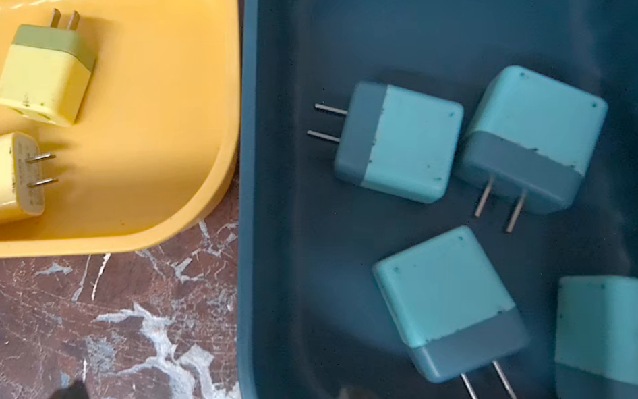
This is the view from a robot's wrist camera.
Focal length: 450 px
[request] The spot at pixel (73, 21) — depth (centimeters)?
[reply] 22.6
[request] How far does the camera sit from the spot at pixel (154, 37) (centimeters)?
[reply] 23.8
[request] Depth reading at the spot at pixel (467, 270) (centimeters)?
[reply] 20.2
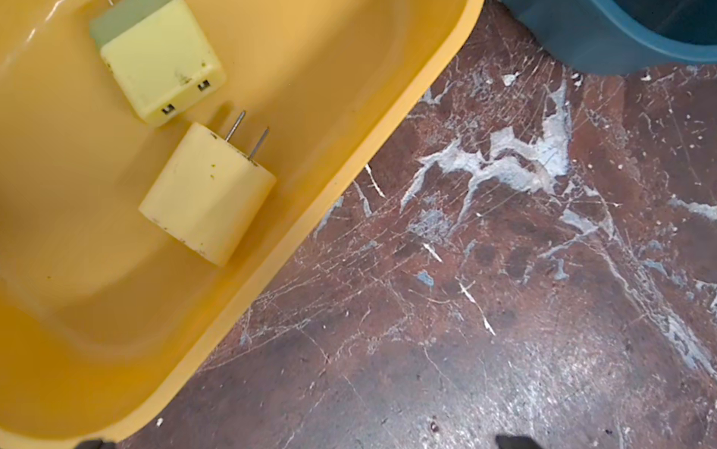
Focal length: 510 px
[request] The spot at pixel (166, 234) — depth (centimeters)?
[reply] 22.3
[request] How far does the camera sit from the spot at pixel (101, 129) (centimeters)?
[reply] 21.8
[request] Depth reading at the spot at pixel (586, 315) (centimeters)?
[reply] 25.6
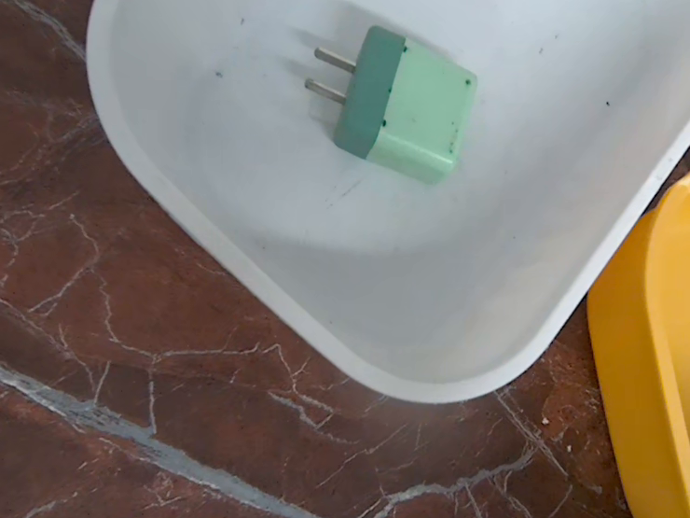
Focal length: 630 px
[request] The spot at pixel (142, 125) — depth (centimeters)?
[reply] 20.1
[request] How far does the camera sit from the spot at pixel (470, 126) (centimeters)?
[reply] 26.7
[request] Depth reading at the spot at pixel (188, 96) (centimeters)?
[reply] 24.8
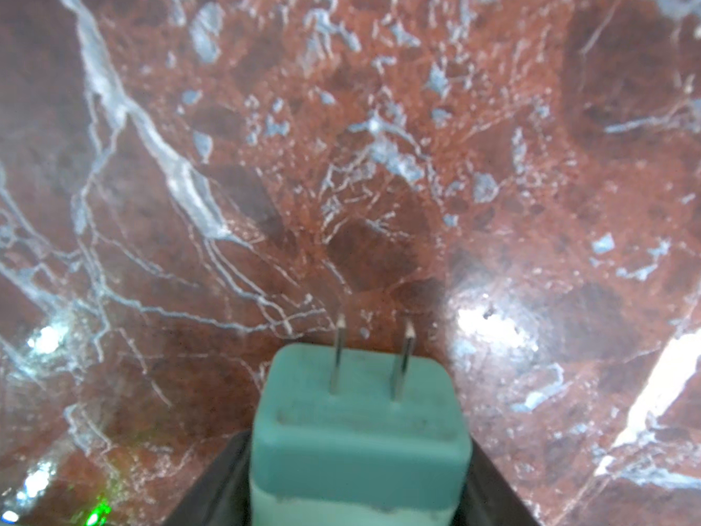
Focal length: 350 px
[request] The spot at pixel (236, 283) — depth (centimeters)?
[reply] 8.1
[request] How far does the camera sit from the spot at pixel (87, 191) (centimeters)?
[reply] 7.3
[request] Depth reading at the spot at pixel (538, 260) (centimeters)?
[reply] 7.8
